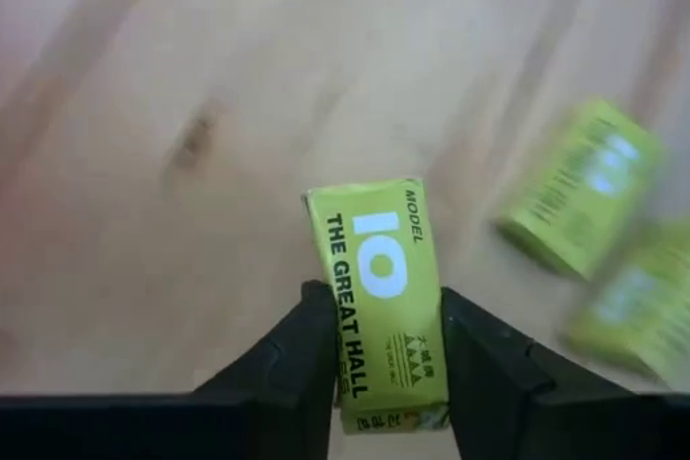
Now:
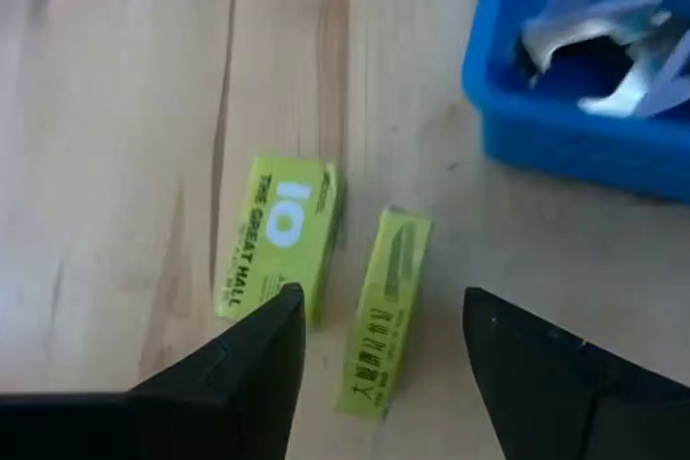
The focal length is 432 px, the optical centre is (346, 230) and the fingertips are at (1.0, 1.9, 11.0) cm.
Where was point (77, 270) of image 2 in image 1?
[355, 101]
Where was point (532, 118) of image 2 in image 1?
out of view
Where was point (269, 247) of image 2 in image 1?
[589, 189]
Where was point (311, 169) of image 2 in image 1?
[642, 140]
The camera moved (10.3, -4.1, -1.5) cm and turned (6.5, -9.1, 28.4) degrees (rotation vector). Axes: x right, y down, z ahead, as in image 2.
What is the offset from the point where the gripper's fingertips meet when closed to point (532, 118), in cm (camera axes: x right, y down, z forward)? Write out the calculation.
Same point in image 1: out of view, so can't triangulate
Estimated depth ≈ 10.2 cm
Right of the camera = (x − centre x) × depth ÷ focal length = (532 − 346) × 10.2 ÷ 432 = 4.4 cm
Down from the camera = (y − centre y) × depth ÷ focal length = (118 − 230) × 10.2 ÷ 432 = -2.6 cm
Offset = (right, down, depth) − fingertips = (4.4, -2.6, 10.2) − (1.0, 1.9, 11.0) = (3.4, -4.5, -0.8) cm
Would closing now pinch that exact spot? no
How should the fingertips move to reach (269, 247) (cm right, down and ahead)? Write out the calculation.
Same point in image 1: (589, 189)
Lens distortion: small
With the camera's turn undone = (589, 189) rotated by (-6.5, 9.1, -28.4) degrees = (637, 97)
Parallax in x = 637 − 269 = 368 px
Pixels from centre = 637 − 346 = 291 px
Depth = (focal length × move right − pixels from centre × move ahead) ÷ parallax = (432 × 10.3 − 291 × (-1.5)) ÷ 368 = (4449.6 − (-436.5)) ÷ 368 = 4886.1 ÷ 368 = 13.3 cm
Right of the camera = (x − centre x) × depth ÷ focal length = (269 − 346) × 13.3 ÷ 432 = -2.4 cm
Down from the camera = (y − centre y) × depth ÷ focal length = (247 − 230) × 13.3 ÷ 432 = 0.5 cm
Offset = (right, down, depth) − fingertips = (-2.4, 0.5, 13.3) − (1.0, 1.9, 11.0) = (-3.4, -1.4, 2.3) cm
Would closing now pinch that exact spot? no
